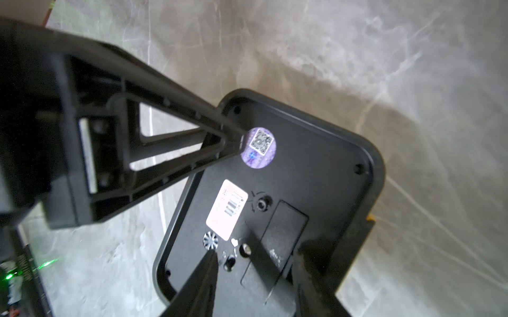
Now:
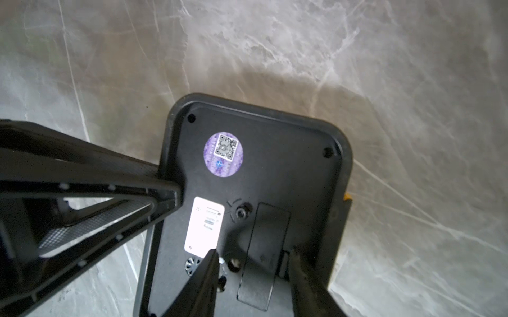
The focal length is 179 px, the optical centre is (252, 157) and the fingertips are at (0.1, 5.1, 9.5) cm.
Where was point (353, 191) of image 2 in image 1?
[395, 222]
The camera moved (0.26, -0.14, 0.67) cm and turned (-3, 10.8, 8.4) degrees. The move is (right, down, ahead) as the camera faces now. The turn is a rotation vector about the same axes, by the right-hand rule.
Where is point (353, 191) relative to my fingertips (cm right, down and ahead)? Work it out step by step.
Match in image 1: (395, 222)
Lens distortion: small
With the camera's turn undone = (395, 222) rotated by (3, -10.8, -8.4) degrees = (351, 188)
Disparity in y = 188 − 191 = -3 px, too small to triangulate
Depth ≈ 12.0 cm
Right of the camera ≈ 6.8 cm
Down from the camera ≈ 2.1 cm
Offset = (right, down, depth) − fingertips = (6.8, 2.1, 12.0) − (0.1, 5.1, 9.5) = (6.7, -3.0, 2.5) cm
Would closing now pinch that exact spot? no
